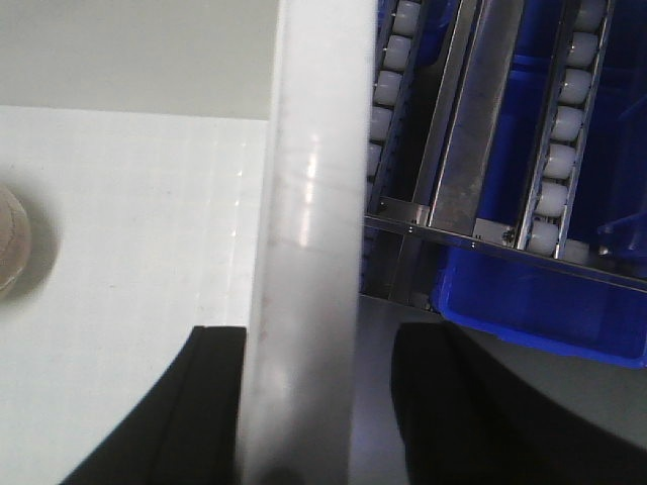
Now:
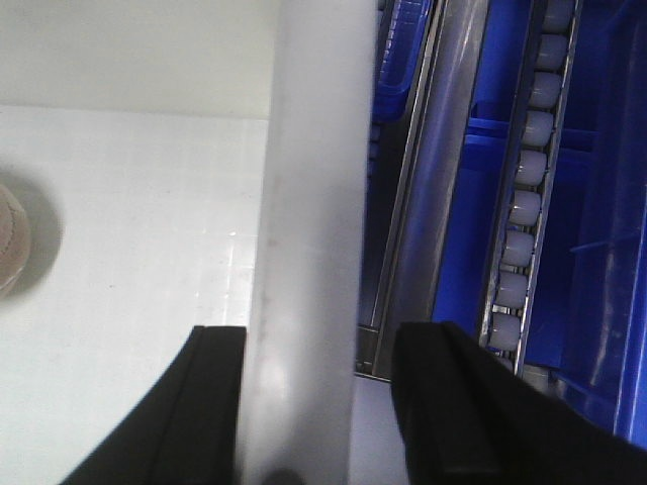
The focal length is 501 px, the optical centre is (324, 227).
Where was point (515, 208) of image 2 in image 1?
[566, 90]
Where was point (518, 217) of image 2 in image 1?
[569, 98]
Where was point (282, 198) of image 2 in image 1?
moved
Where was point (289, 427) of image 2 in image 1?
moved
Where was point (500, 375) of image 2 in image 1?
on the gripper
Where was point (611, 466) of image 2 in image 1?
on the gripper
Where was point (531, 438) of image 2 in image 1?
on the gripper
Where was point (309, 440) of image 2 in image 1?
moved
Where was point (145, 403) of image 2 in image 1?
on the gripper
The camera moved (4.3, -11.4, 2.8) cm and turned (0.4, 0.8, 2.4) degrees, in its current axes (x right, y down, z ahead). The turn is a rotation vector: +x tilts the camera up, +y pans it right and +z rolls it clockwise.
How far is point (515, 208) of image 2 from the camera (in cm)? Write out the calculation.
Same point in image 1: (566, 90)
Lens distortion: small
Corrected for the turn = (566, 90) rotated by (-0.4, -0.8, -2.4) degrees = (551, 85)
Shift in y = 85 − 208 = -123 px
Pixels from centre = 85 − 227 = -142 px
Depth = (focal length × move down − pixels from centre × move ahead) / shift = (501 × (-11.4) − (-142) × 2.8) / (-123) = (-5711.4 − (-397.6)) / (-123) = -5313.8 / (-123) = 43.2 cm
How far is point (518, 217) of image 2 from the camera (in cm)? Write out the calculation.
Same point in image 1: (569, 98)
Lens distortion: small
Corrected for the turn = (569, 98) rotated by (-0.4, -0.8, -2.4) degrees = (554, 93)
Shift in y = 93 − 217 = -124 px
Pixels from centre = 93 − 227 = -134 px
Depth = (focal length × move down − pixels from centre × move ahead) / shift = (501 × (-11.4) − (-134) × 2.8) / (-124) = (-5711.4 − (-375.2)) / (-124) = -5336.2 / (-124) = 43.0 cm
